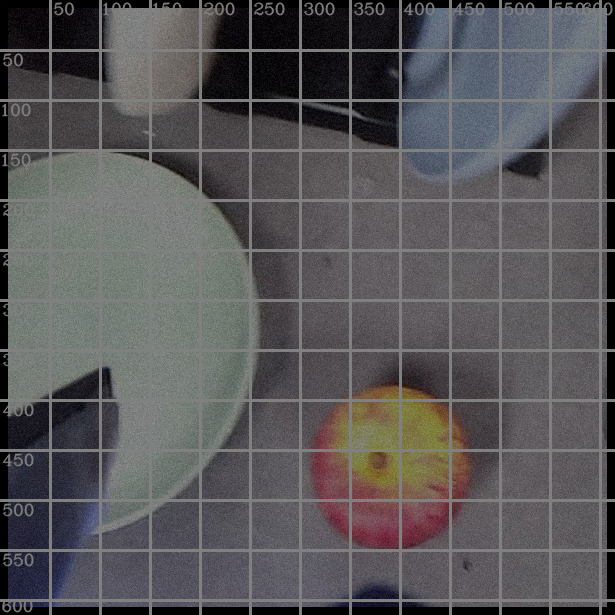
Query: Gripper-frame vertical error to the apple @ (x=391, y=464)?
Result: down by 13.8 centimetres
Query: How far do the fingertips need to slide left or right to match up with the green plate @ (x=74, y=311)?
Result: left by 16.1 centimetres
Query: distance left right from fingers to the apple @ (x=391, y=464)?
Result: right by 1.1 centimetres
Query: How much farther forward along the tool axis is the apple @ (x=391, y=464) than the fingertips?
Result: about 16.0 centimetres
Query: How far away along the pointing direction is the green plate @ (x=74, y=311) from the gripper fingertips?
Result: about 27.5 centimetres
